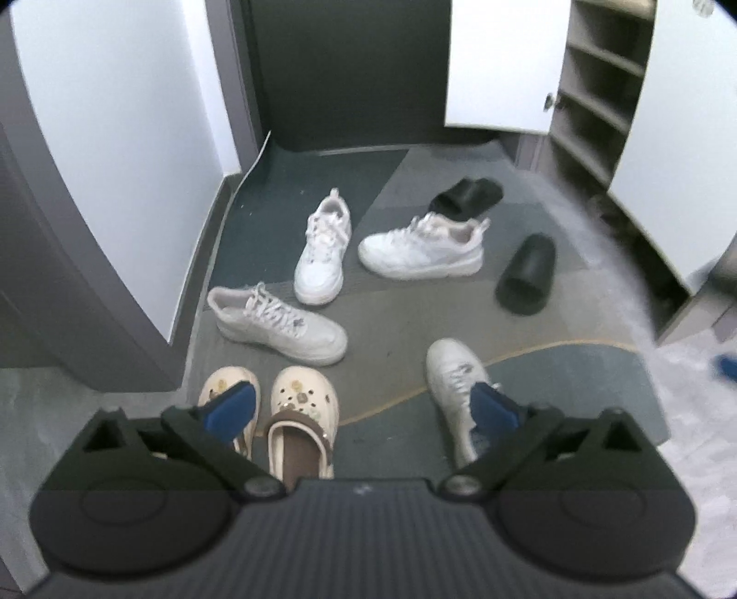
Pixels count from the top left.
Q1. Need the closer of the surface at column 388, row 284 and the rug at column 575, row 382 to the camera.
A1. The rug at column 575, row 382

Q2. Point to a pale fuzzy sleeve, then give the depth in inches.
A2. I don't see a pale fuzzy sleeve.

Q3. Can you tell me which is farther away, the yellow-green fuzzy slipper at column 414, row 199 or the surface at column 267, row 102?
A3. No yellow-green fuzzy slipper in view, so I can't say.

